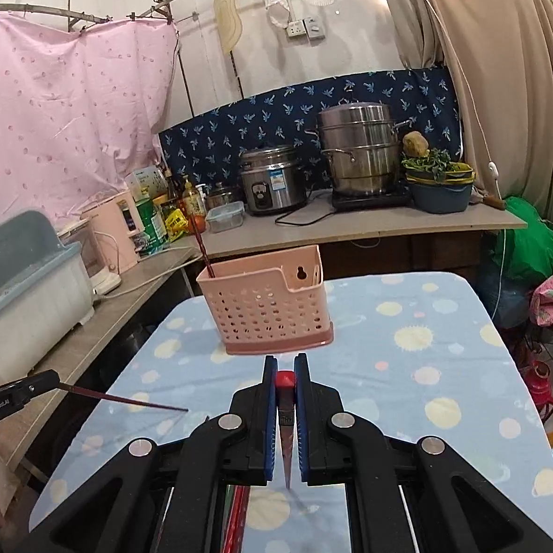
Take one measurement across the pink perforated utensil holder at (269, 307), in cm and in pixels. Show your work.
Real span ≈ 18.2 cm
Edge pixels: (211, 313), (325, 294)
Span in pixels = √((325 - 211)² + (313 - 294)²) = 116 px
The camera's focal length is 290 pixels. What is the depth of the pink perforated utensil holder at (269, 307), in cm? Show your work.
Distance from the camera = focal length × real span / span in pixels = 290 × 18.2 / 116 = 45.5 cm
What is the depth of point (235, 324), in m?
0.454
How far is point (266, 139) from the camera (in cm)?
119.8
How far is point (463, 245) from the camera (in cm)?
82.7
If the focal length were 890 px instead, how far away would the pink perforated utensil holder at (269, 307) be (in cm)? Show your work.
Distance from the camera = focal length × real span / span in pixels = 890 × 18.2 / 116 = 139.6 cm
